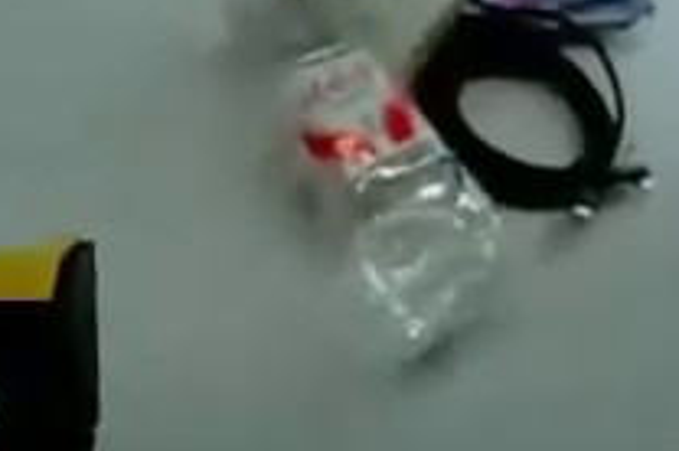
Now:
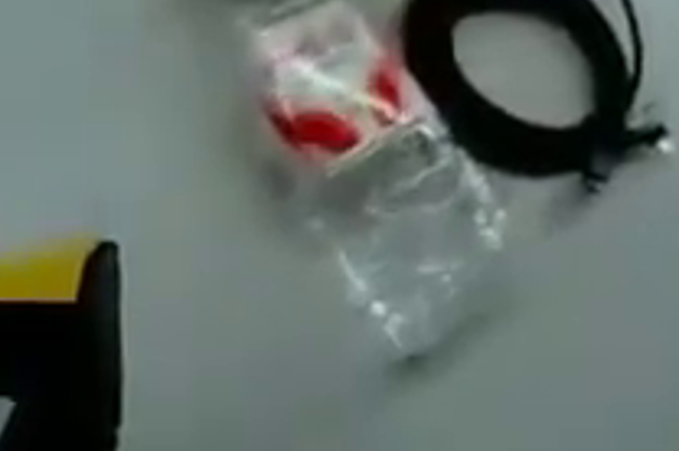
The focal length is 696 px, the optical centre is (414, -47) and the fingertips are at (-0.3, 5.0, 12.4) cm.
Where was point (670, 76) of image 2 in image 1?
[651, 128]
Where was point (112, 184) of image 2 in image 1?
[139, 211]
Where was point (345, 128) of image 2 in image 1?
[368, 146]
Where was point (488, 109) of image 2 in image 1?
[490, 152]
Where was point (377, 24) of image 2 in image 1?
[392, 73]
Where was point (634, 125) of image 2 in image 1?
[618, 167]
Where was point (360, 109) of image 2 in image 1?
[381, 132]
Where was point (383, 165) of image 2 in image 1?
[399, 176]
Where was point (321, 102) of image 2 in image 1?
[347, 126]
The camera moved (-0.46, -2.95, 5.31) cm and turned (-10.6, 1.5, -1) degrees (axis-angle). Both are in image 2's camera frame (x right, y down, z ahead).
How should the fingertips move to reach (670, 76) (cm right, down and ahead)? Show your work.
Same point in image 1: (651, 128)
Lens distortion: too large to triangulate
Depth ≈ 33.4 cm
Right of the camera ≈ 13.1 cm
Down from the camera ≈ 6.3 cm
Offset = (right, down, depth) - fingertips = (13.1, 6.3, 33.4) - (-0.3, 5.0, 12.4) = (13.4, 1.3, 21.0) cm
Would the fingertips close on that exact spot? no
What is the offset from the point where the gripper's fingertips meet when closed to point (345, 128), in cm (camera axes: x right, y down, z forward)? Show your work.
Same point in image 1: (368, 146)
Lens distortion: small
Without the rotation = (368, 146) rotated by (10.6, -1.5, 1) degrees = (349, 12)
Parallax in y = 12 - 128 = -116 px
Pixels from centre = 12 - (-47) = 59 px
Depth = (focal length × move down - pixels from centre × move ahead) / parallax = (696 × (-2.95) - 59 × 5.31) / (-116) = (-2053.2 - 313.29) / (-116) = -2366.49 / (-116) = 20.4 cm
Right of the camera = (x - centre x) × depth / focal length = (345 - 414) × 20.4 / 696 = -2.0 cm
Down from the camera = (y - centre y) × depth / focal length = (128 - (-47)) × 20.4 / 696 = 5.1 cm
Offset = (right, down, depth) - fingertips = (-2.0, 5.1, 20.4) - (-0.3, 5.0, 12.4) = (-1.7, 0.1, 8.0) cm
Would the fingertips close on that exact spot? no
